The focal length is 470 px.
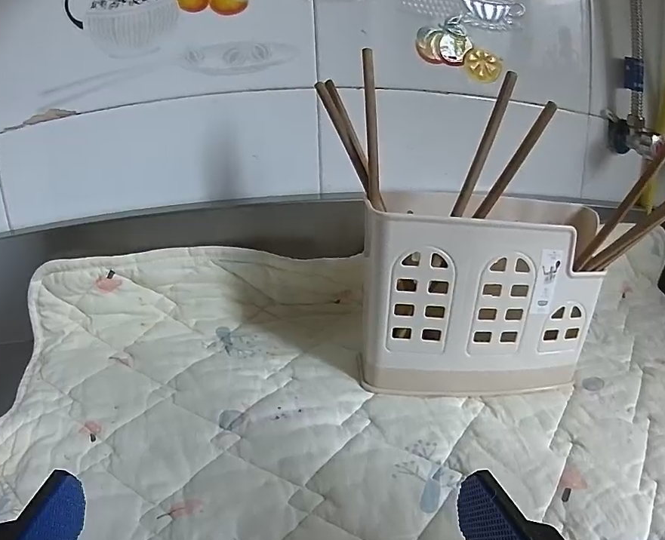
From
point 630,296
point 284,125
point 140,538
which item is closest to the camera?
point 140,538

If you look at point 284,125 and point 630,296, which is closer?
point 284,125

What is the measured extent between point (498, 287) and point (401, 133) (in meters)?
0.212

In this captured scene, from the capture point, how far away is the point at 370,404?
0.335 metres

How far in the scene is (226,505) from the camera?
0.242 metres

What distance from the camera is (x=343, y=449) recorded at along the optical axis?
28.9 cm

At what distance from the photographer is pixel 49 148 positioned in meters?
0.388

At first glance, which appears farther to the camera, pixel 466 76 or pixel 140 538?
pixel 466 76

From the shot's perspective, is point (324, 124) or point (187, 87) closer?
point (187, 87)

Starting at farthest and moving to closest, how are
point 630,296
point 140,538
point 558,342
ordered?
point 630,296
point 558,342
point 140,538

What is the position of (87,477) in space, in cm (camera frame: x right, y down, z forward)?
(-15.8, 13.2, 24.9)

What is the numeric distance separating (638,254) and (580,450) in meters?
0.369

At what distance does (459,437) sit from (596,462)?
0.108 m

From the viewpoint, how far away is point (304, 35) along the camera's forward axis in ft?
1.320

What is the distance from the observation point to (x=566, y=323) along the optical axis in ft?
1.097

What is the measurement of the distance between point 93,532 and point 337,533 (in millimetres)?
144

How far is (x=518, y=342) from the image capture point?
0.335 metres

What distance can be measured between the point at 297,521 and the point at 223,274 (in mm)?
258

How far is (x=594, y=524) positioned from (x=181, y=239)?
413 mm

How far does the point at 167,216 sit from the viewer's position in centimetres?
41.8

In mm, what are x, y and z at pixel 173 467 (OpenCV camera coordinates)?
(-101, 126, 267)

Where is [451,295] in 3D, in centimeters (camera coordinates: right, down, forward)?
(8.3, 1.6, 31.8)

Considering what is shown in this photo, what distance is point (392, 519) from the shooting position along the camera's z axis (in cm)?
23.7
